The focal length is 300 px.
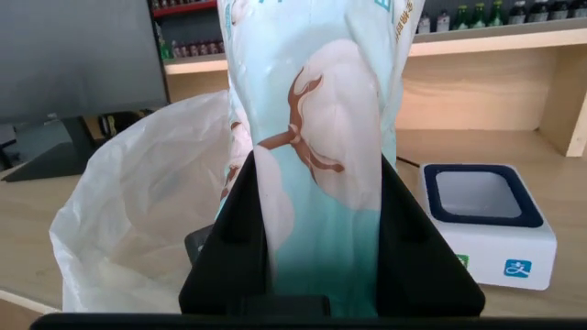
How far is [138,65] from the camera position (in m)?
0.602

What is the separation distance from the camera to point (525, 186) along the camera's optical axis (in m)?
0.287

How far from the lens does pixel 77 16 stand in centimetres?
57.9

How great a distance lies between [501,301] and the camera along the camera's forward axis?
261mm

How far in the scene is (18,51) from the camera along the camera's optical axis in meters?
0.599

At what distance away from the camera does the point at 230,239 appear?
83 millimetres

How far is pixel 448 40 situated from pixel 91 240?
1.666 ft

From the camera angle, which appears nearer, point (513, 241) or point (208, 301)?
point (208, 301)

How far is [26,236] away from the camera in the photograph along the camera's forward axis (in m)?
0.444

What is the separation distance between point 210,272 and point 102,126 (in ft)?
2.753

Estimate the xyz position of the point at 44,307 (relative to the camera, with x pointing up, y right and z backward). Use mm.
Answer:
(-141, -264, -318)

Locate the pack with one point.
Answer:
[321, 137]

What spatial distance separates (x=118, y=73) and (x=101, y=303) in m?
0.529

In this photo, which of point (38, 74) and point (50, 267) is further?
point (38, 74)

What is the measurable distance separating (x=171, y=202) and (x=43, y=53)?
0.476m

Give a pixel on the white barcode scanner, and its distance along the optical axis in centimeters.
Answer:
(486, 220), 26.4 centimeters

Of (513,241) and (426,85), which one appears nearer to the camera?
(513,241)

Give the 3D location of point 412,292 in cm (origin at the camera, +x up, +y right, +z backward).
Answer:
(-2.7, 2.6, -6.7)

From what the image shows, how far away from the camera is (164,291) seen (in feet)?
1.026

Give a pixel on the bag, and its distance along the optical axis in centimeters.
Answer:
[137, 229], 37.1 centimeters
